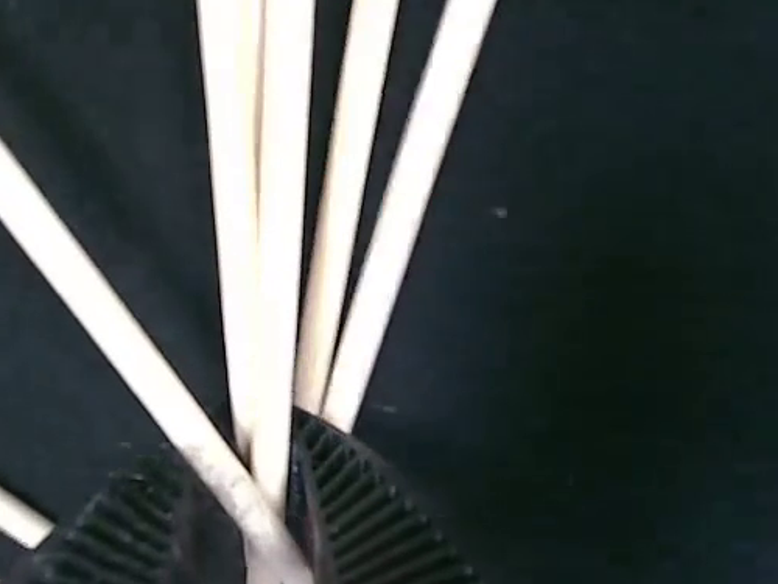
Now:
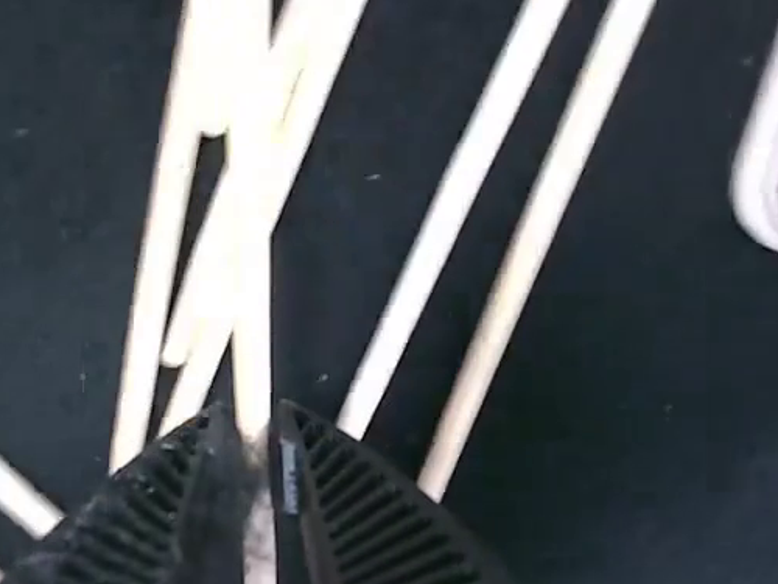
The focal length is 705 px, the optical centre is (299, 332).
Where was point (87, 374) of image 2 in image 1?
[127, 432]
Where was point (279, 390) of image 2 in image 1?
hidden
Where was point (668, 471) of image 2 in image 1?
out of view
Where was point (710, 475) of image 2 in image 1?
out of view
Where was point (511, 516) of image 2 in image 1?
[632, 540]
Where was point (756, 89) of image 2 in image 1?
out of view
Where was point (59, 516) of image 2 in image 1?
hidden
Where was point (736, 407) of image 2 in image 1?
out of view
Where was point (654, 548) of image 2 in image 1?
out of view
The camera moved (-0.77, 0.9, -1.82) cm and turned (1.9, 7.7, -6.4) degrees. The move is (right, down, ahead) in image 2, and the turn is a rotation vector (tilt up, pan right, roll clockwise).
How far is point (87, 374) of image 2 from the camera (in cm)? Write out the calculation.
In image 1: (127, 432)
Lens distortion: small
With the camera's turn undone = (127, 432) rotated by (-1.9, -7.7, 6.4) degrees = (9, 435)
Parallax in x = 9 - 87 = -78 px
Pixels from centre = 9 - 299 = -290 px
Depth = (focal length * move right - pixels from centre * move ahead) / parallax = (705 * (-0.77) - (-290) * (-1.82)) / (-78) = (-542.85 - 527.8) / (-78) = -1070.65 / (-78) = 13.7 cm
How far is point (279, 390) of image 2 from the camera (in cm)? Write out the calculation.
In image 1: hidden, so can't triangulate
Depth by eye: about 14.2 cm
